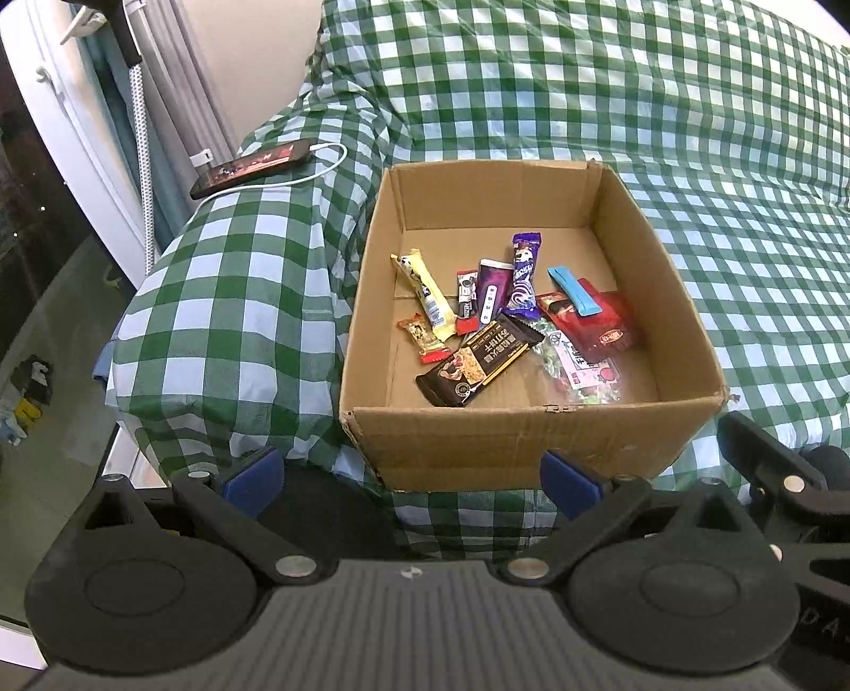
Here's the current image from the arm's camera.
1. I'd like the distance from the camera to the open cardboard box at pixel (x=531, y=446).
26.6 centimeters from the camera.
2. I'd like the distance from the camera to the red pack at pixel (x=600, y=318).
36.6 centimeters from the camera.
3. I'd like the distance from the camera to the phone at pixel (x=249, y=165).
42.8 centimeters from the camera.
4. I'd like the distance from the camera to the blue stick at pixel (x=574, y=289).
39.5 centimeters from the camera.
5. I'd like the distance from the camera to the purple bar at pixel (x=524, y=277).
40.7 centimeters from the camera.
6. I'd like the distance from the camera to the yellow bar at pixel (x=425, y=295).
40.9 centimeters from the camera.
